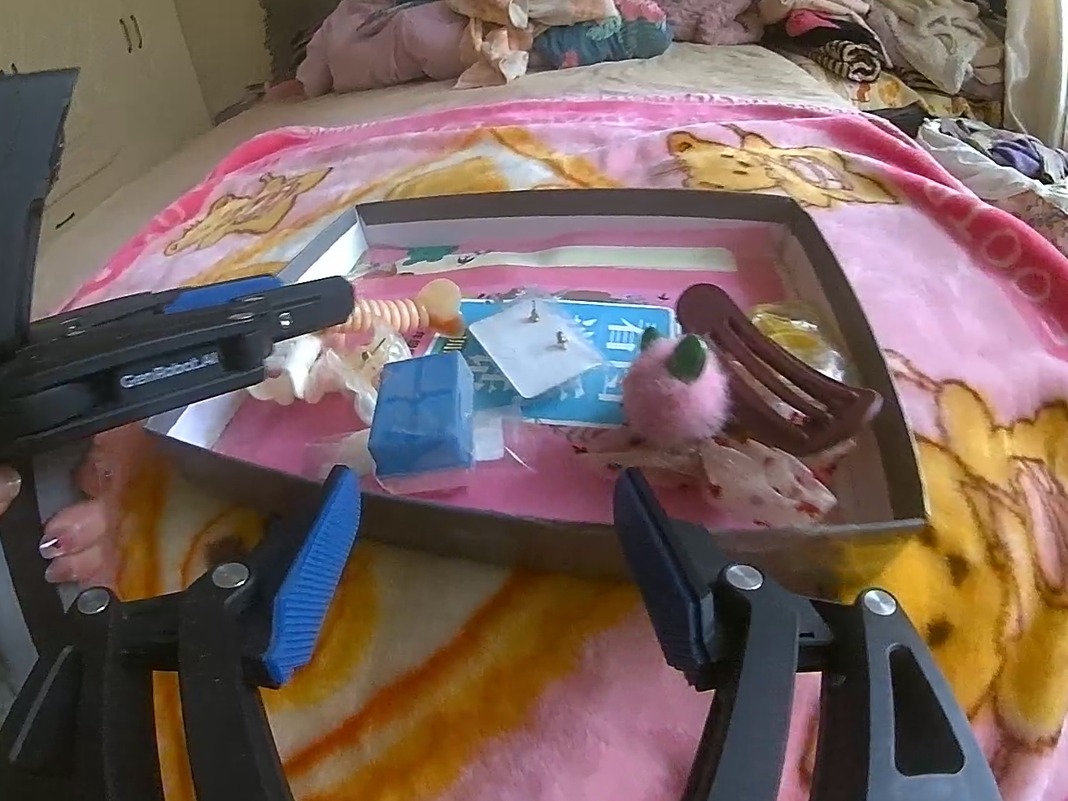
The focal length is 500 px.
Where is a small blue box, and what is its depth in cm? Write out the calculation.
Pixel: (420, 433)
Endpoints: (373, 420), (473, 408)
Apparent size = √((473 - 373)² + (420 - 408)²) = 101 px
Physical size ≈ 3.2 cm
Distance from the camera = focal length · physical size / apparent size = 500 · 3.2 / 101 = 15.8 cm
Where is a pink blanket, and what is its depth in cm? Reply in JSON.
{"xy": [474, 719], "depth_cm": 12.3}
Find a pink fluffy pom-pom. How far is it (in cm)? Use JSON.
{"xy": [673, 388], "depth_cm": 15.0}
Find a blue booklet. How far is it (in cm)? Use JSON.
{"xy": [614, 326], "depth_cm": 24.3}
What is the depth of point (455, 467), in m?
0.151
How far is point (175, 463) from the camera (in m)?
0.197
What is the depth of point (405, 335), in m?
0.240
